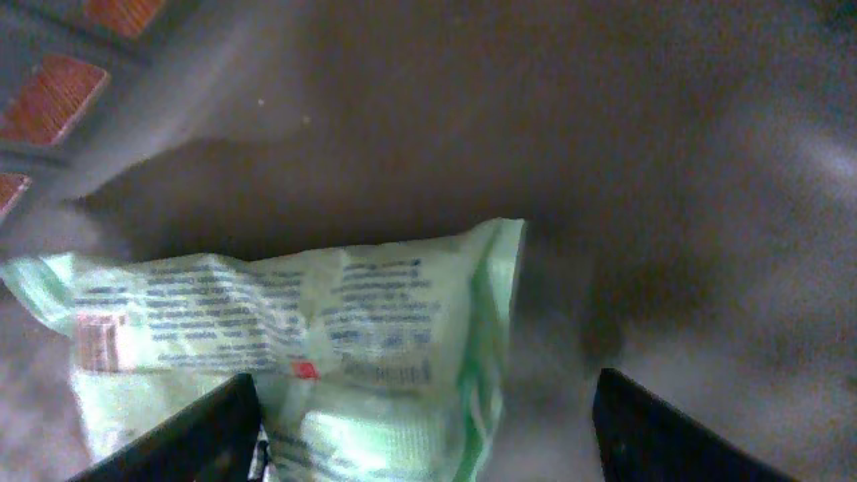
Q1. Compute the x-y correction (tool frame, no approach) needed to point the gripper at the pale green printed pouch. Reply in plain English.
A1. Translate 1.2 cm left and 1.9 cm up.

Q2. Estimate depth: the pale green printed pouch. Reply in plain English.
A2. Maybe 8.6 cm.

